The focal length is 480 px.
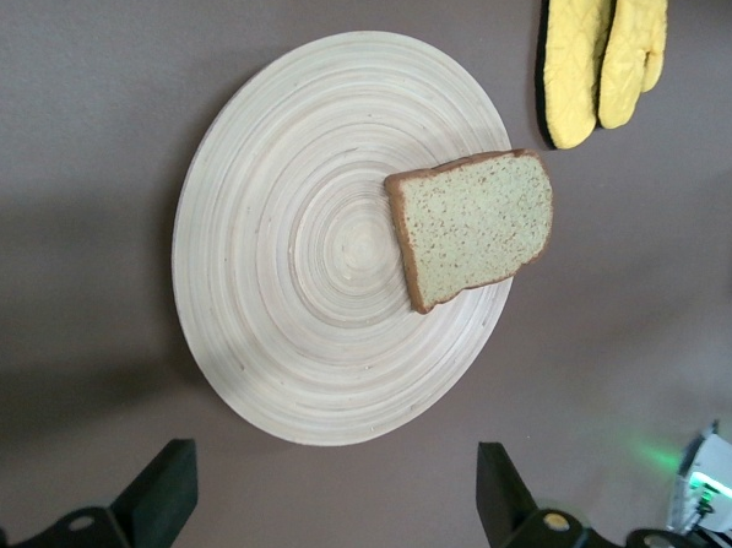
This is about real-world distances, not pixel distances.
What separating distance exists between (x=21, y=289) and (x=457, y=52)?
36.0 centimetres

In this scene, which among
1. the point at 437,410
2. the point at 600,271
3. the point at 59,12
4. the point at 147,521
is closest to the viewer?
the point at 147,521

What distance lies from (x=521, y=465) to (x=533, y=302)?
0.719ft

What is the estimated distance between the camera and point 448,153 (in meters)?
0.387

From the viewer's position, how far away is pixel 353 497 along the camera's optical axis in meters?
0.437

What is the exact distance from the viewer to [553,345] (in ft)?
1.903

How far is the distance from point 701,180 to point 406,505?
67.4 cm

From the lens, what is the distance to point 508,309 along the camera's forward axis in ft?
1.681

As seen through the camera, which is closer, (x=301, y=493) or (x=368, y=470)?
(x=301, y=493)

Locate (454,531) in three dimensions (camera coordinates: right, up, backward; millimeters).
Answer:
(101, -296, -543)

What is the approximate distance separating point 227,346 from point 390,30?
0.859 ft

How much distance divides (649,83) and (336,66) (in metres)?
0.439

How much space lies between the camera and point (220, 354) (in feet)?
0.984

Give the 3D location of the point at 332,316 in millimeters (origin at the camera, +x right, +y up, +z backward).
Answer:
(-25, -33, -363)

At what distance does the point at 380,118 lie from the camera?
1.123ft

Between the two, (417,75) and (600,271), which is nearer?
(417,75)

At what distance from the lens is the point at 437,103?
1.182 ft

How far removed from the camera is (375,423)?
15.20 inches

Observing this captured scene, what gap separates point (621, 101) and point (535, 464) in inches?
17.82

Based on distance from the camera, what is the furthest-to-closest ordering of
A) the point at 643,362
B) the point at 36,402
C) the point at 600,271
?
the point at 643,362 → the point at 600,271 → the point at 36,402

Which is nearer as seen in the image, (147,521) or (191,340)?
(147,521)

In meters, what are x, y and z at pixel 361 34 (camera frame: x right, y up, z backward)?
(-0.003, 0.155, -0.305)

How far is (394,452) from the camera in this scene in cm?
45.7
